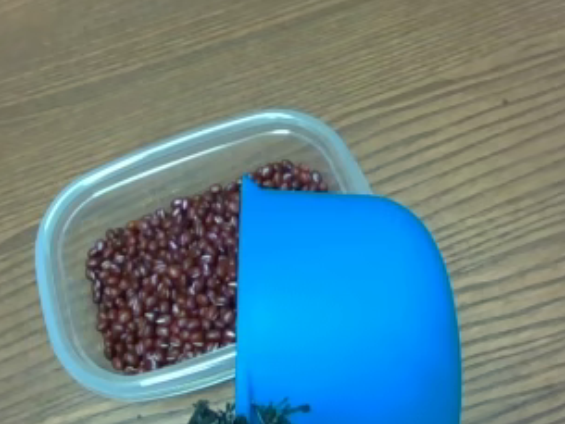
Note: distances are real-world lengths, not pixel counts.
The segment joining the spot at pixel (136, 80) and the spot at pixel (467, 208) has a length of 0.229 m.
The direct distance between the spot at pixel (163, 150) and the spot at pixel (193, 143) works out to 0.015 m.
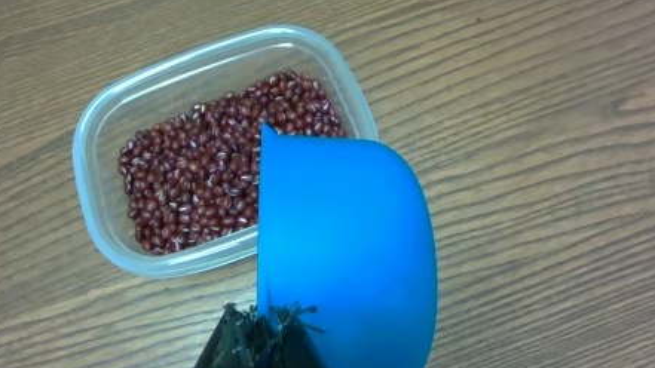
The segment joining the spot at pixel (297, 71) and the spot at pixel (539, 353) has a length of 0.211 m.
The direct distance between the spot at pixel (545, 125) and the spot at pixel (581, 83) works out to 0.039 m.
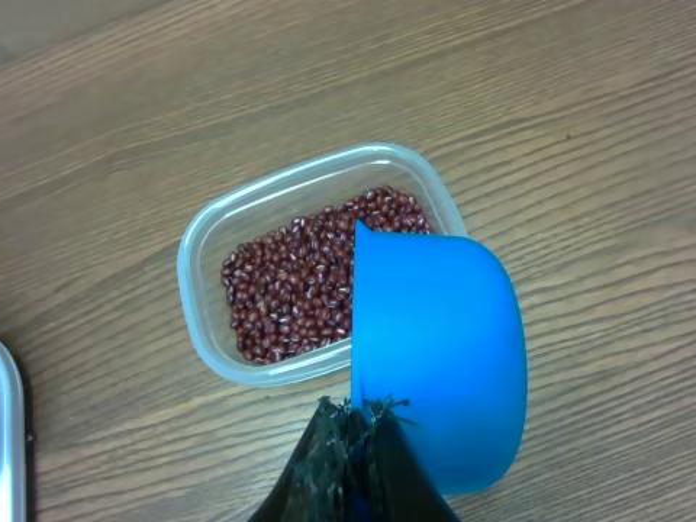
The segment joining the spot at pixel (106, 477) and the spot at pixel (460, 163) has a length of 0.320 m.
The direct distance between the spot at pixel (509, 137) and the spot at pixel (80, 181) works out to 0.343 m.
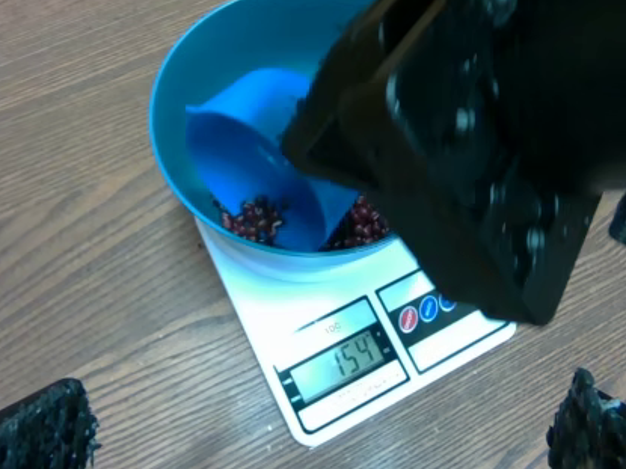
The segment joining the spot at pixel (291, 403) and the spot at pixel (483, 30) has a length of 0.232 m.
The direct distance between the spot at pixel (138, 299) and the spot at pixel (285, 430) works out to 0.123 m.
